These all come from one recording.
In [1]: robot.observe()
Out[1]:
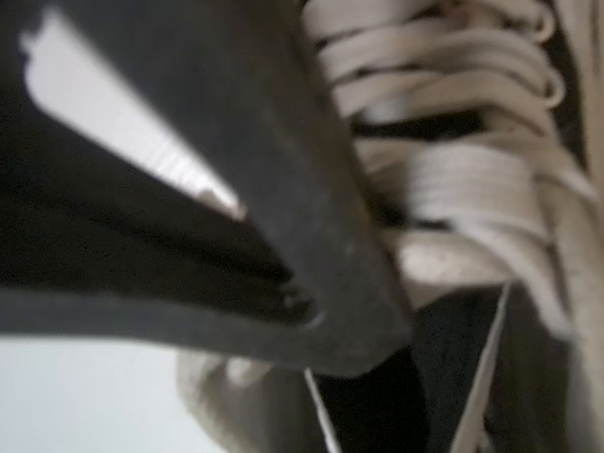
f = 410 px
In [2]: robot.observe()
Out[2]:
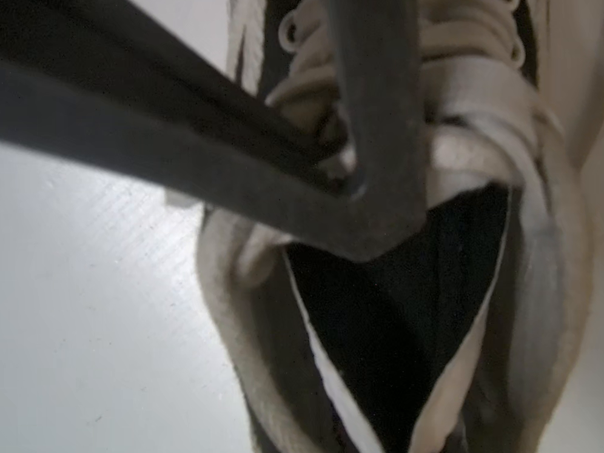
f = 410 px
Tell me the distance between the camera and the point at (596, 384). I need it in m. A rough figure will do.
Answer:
approx. 0.15 metres
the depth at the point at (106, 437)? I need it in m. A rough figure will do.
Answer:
approx. 0.19 metres
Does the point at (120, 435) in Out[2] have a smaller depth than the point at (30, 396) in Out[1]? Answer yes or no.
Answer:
yes
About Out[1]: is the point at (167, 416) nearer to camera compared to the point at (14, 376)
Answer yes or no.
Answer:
yes
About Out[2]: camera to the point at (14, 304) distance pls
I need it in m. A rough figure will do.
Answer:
approx. 0.19 metres
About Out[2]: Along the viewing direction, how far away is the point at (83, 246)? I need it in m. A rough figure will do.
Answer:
approx. 0.18 metres
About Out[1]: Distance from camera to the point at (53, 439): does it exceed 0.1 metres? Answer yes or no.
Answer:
yes
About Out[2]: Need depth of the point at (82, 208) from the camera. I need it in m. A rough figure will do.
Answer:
approx. 0.18 metres
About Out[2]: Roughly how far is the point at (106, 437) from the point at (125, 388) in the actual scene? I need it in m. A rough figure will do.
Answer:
approx. 0.02 metres
